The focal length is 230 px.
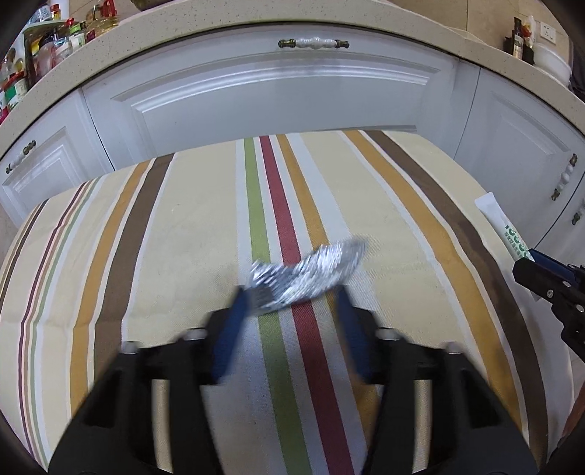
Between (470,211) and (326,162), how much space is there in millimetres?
155

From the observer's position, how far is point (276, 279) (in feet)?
0.422

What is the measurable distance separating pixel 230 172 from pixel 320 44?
0.255 meters

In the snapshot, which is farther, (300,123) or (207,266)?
(300,123)

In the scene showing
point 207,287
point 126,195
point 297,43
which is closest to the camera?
point 207,287

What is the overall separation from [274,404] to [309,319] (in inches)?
2.02

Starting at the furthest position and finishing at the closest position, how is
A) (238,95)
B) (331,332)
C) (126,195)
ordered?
(238,95) → (126,195) → (331,332)

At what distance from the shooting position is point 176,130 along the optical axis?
316 mm

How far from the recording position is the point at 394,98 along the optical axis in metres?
0.383

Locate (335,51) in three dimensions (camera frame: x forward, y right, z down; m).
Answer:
(0.285, 0.073, -0.315)

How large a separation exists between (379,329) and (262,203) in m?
0.133

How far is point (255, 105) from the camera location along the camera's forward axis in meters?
0.330

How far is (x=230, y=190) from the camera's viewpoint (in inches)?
7.69

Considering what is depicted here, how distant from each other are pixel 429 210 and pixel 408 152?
105 millimetres

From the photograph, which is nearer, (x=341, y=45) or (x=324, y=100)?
(x=341, y=45)

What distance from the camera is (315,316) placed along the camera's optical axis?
0.396ft

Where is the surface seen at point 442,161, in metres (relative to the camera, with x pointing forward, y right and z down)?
(0.230, 0.190, -0.096)

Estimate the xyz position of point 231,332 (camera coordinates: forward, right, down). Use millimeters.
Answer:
(84, -24, 39)

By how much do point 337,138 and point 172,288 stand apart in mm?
240

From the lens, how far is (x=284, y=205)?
0.180 m

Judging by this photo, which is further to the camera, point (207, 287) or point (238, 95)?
point (238, 95)

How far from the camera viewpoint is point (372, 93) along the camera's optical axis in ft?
1.202

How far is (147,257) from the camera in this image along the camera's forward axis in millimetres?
150
